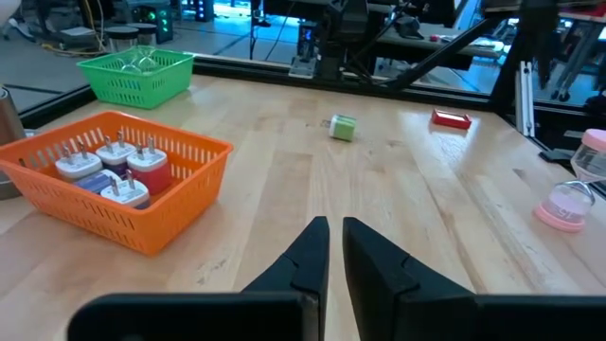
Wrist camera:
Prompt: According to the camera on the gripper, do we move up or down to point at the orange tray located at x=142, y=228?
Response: down

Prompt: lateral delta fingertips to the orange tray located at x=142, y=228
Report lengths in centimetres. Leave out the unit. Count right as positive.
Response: -12.2

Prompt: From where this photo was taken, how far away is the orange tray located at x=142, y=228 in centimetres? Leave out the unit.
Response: 20.8

